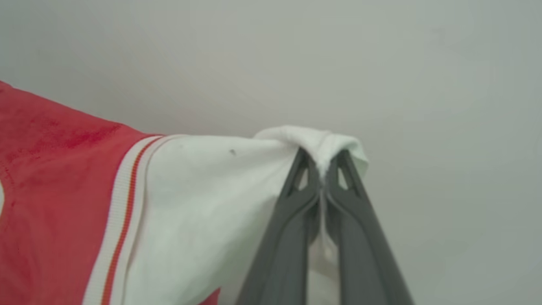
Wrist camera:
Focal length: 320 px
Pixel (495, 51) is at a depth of 0.246 meters.
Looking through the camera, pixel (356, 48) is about 0.286 meters away.
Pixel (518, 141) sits 0.272 meters from the camera.
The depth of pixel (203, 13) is 0.315 meters.
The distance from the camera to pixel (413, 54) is 0.271 meters.
